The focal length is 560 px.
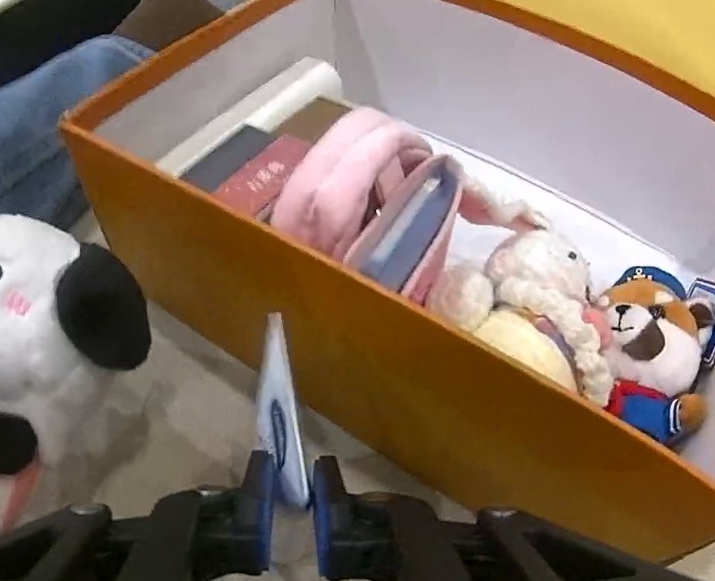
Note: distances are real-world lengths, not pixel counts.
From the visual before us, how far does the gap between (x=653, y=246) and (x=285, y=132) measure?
0.235 meters

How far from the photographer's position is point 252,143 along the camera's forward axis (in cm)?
25.4

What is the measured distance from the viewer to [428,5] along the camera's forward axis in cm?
31.2

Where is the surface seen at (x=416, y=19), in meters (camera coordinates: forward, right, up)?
(0.320, 0.040, 0.167)

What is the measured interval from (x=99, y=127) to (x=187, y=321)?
0.107 m

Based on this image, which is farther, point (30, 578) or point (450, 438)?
point (450, 438)

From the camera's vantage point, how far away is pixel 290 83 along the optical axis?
1.014 feet

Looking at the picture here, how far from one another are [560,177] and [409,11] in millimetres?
138

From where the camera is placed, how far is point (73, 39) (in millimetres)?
729

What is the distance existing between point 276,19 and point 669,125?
22.9cm

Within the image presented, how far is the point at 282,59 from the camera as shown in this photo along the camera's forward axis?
30.4cm

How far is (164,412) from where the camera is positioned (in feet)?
0.826

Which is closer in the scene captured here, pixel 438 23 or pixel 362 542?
pixel 362 542

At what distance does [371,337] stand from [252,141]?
0.123m

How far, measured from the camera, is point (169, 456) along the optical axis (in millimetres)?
238

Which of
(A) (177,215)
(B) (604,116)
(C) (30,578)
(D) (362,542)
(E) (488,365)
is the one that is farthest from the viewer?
(B) (604,116)

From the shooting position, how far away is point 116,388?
25.7 cm

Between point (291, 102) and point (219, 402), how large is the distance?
16.6cm

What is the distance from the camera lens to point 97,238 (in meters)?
0.317

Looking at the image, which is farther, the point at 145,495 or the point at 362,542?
the point at 145,495

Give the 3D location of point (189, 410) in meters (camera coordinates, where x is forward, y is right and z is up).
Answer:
(0.253, -0.079, -0.056)

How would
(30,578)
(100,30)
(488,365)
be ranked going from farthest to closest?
(100,30), (488,365), (30,578)

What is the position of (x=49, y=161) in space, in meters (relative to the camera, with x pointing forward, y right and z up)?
(0.296, -0.181, 0.081)
